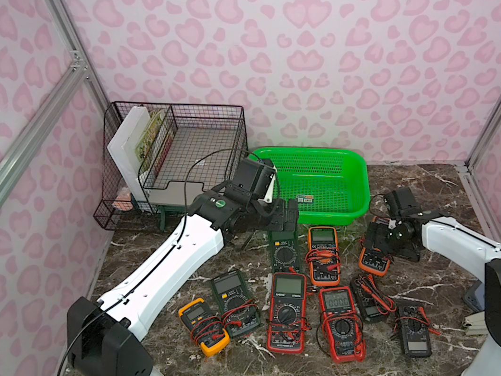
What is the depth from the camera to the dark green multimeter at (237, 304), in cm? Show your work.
Opposite edges: (230, 277), (244, 331)
Physical size ~ 14.5 cm
Apparent size = sqrt((244 - 230)**2 + (331 - 277)**2) = 56 px
Focal length ~ 350 px
Distance = focal length * physical size / apparent size = 350 * 14.5 / 56 = 90.6 cm
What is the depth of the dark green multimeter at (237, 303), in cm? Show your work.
Opposite edges: (219, 308), (255, 298)
Physical size ~ 9.2 cm
Apparent size = sqrt((255 - 219)**2 + (308 - 298)**2) = 37 px
Distance = focal length * physical size / apparent size = 350 * 9.2 / 37 = 87.0 cm
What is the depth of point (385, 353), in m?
0.837
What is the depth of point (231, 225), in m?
0.549
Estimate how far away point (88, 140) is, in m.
1.022
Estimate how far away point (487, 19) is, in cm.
90.4
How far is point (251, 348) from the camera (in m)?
0.849
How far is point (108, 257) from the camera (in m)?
1.015
